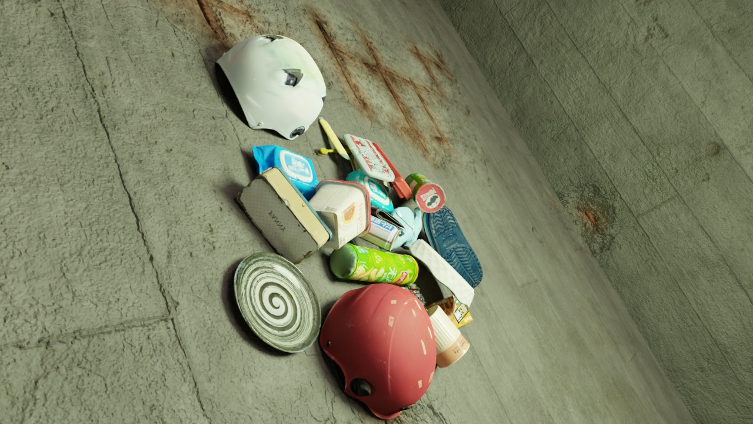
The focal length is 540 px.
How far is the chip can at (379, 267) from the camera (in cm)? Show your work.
Opposite edges: (329, 259), (419, 268)
True span parallel to the image plane: about 18.7 cm
Span in pixels = sqrt((419 - 329)^2 + (268 - 259)^2) = 90 px
Depth = focal length * true span / span in pixels = 540 * 18.7 / 90 = 112.2 cm
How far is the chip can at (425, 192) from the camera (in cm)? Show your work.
Opposite edges: (412, 173), (438, 210)
True span parallel to the image plane: about 11.6 cm
Span in pixels = sqrt((438 - 412)^2 + (210 - 173)^2) = 45 px
Depth = focal length * true span / span in pixels = 540 * 11.6 / 45 = 139.2 cm
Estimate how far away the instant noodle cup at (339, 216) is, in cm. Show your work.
Opposite edges: (337, 180), (337, 249)
True span parallel to the image plane: about 13.3 cm
Span in pixels = 249 - 180 = 69 px
Depth = focal length * true span / span in pixels = 540 * 13.3 / 69 = 104.1 cm
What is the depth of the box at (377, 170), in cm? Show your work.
Opposite edges: (352, 134), (401, 198)
True span parallel to the image plane: about 19.8 cm
Span in pixels = sqrt((401 - 352)^2 + (198 - 134)^2) = 81 px
Depth = focal length * true span / span in pixels = 540 * 19.8 / 81 = 132.0 cm
